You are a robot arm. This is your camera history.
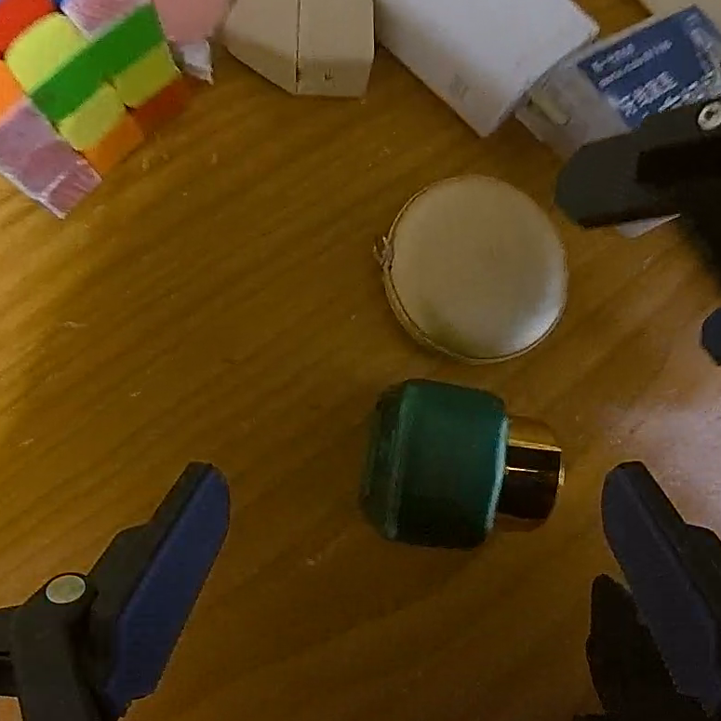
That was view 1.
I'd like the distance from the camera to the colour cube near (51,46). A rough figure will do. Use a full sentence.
The depth of the colour cube near (51,46) is 100 mm.
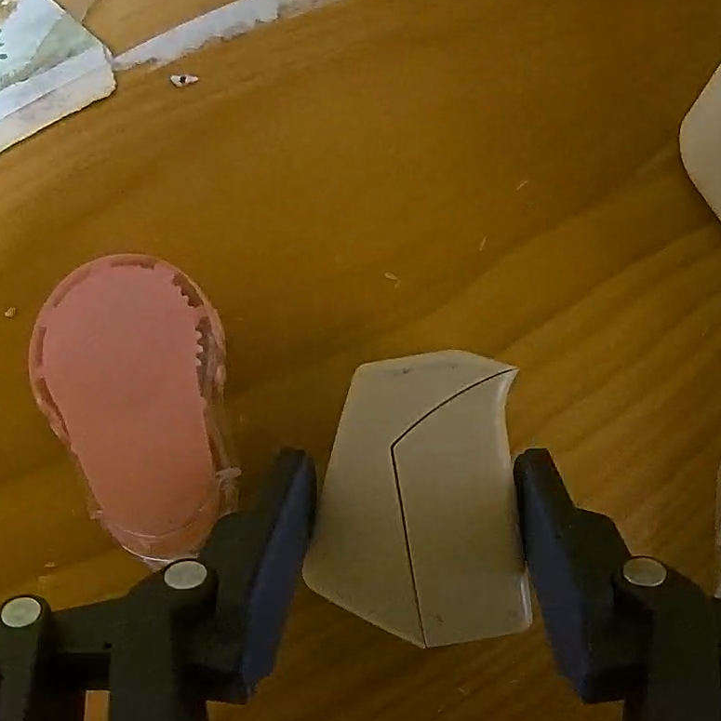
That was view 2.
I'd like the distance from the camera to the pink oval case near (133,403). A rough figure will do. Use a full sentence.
In this image, the depth of the pink oval case near (133,403) is roughly 111 mm.
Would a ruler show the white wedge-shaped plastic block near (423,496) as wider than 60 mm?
no
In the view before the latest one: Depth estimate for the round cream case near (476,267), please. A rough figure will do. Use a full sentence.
The round cream case near (476,267) has a depth from the camera of 153 mm.
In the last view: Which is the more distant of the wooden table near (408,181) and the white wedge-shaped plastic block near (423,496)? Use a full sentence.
Looking at the wooden table near (408,181) and the white wedge-shaped plastic block near (423,496), the one further back is the wooden table.
